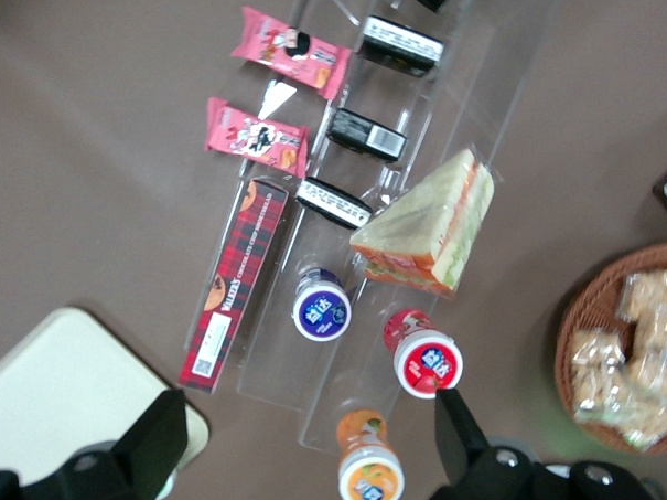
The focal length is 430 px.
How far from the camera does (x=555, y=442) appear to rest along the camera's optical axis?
627 millimetres

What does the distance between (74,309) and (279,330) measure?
26.7cm

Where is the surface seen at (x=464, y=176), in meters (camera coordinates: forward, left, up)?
(0.366, -0.114, 0.064)

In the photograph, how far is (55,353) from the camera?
1.853 feet

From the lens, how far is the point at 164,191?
538mm

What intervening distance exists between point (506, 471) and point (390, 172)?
476mm

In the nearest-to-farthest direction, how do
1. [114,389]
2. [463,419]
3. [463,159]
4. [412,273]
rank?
[463,419], [412,273], [463,159], [114,389]

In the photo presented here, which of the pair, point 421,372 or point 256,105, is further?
point 256,105

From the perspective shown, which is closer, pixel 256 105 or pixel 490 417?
pixel 256 105

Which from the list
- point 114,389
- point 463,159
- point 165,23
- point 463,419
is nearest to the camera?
point 463,419

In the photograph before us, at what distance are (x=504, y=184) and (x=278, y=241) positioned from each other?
1.003 ft

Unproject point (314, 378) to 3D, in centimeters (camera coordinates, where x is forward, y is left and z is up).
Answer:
(58.1, 2.5, -17.5)

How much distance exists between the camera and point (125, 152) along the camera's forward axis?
1.731ft

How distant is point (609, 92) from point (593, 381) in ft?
1.235

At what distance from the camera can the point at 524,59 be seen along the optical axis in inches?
20.85

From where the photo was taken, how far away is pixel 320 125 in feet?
1.737

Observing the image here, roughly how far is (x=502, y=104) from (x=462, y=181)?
0.798 ft

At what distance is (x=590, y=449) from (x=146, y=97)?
0.796 m

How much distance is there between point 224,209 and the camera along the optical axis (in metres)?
0.545

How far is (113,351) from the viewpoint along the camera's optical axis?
1.865 ft

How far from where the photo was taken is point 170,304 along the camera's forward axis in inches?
22.16

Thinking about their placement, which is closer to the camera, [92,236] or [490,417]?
[92,236]

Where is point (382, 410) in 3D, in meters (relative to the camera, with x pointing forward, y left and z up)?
(0.443, -0.051, -0.167)
